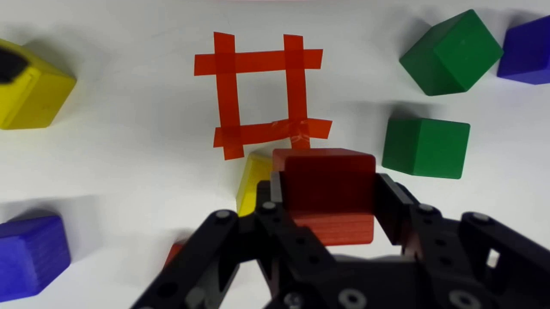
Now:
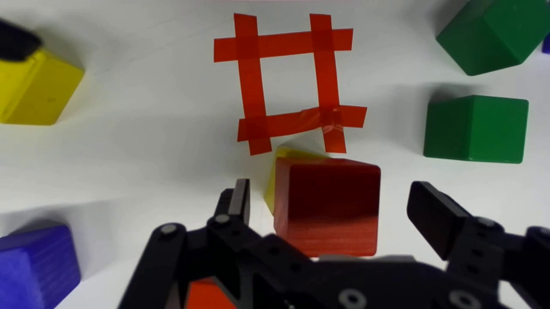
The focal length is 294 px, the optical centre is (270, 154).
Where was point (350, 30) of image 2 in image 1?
[320, 50]
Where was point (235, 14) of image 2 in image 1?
[215, 33]
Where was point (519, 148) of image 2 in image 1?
[459, 166]
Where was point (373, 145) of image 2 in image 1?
hidden
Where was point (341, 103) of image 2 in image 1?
[309, 116]
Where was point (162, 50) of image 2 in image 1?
[147, 63]
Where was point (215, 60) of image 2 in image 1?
[195, 74]
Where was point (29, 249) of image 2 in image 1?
[25, 237]
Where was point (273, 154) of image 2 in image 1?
[245, 159]
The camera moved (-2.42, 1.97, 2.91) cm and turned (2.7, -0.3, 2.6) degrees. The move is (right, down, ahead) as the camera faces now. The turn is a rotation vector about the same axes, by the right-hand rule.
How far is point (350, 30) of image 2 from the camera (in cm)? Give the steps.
In image 1: (320, 50)
Lens distortion: small
Without the rotation = (320, 50) rotated by (-2.7, 0.3, -2.6) degrees = (316, 63)
Disparity in x = 316 - 350 = -34 px
Pixels from centre = 316 - 270 = 46 px
Depth = (focal length × move right - pixels from centre × move ahead) / disparity = (294 × (-2.42) - 46 × 2.91) / (-34) = (-711.48 - 133.86) / (-34) = -845.34 / (-34) = 24.9 cm
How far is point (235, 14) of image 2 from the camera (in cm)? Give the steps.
In image 1: (215, 33)
Lens distortion: small
Without the rotation = (215, 33) rotated by (-2.7, 0.3, -2.6) degrees = (213, 52)
Disparity in y = 52 - 14 = 38 px
Pixels from centre = 52 - 154 = -102 px
Depth = (focal length × move down - pixels from centre × move ahead) / disparity = (294 × 1.97 - (-102) × 2.91) / 38 = (579.18 - (-296.82)) / 38 = 876 / 38 = 23.1 cm
